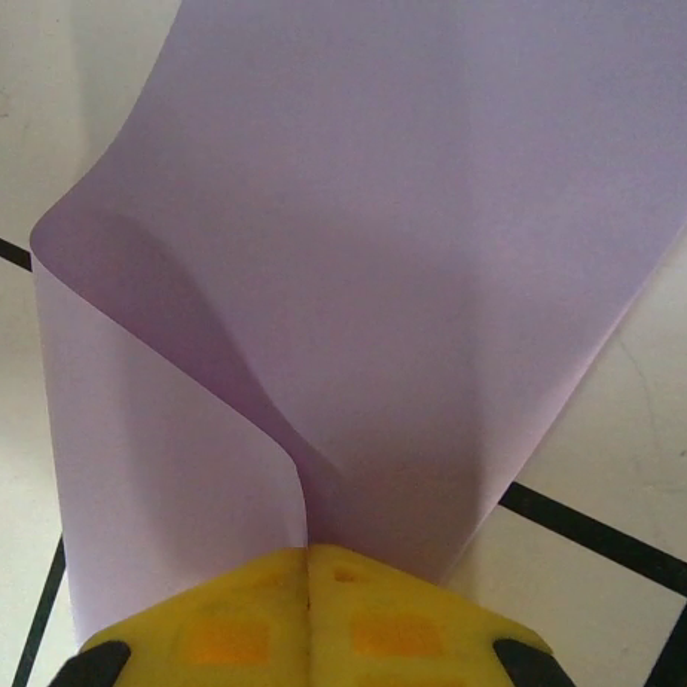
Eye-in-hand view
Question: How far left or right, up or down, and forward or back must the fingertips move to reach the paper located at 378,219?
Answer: Go 11 millimetres right, 51 millimetres up and 26 millimetres forward.

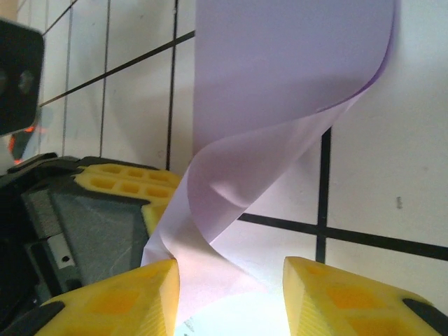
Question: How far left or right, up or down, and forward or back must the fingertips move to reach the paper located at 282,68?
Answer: Go 23 millimetres right, 59 millimetres up and 58 millimetres forward.

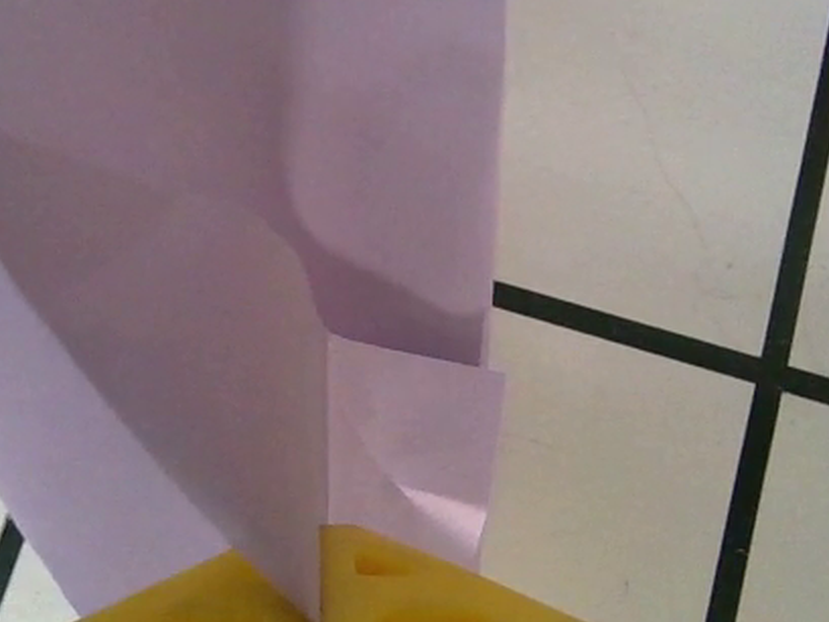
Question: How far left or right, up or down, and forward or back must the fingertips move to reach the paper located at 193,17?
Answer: Go 20 millimetres left, 52 millimetres up and 70 millimetres forward.

